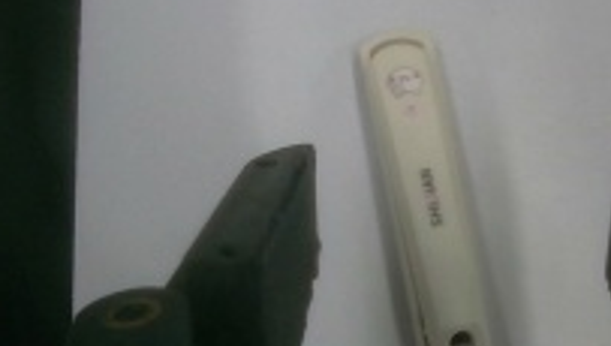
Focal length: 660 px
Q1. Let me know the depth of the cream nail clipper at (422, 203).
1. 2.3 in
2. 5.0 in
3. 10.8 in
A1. 2

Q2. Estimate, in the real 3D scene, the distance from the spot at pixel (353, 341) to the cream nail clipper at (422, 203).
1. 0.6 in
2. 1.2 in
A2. 2

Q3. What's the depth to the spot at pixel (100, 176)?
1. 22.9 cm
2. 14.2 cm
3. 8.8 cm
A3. 2

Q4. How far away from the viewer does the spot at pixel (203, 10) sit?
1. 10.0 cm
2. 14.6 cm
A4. 2

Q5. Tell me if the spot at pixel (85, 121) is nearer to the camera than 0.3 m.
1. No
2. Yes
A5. 2

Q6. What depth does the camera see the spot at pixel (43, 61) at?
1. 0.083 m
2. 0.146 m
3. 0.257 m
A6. 3

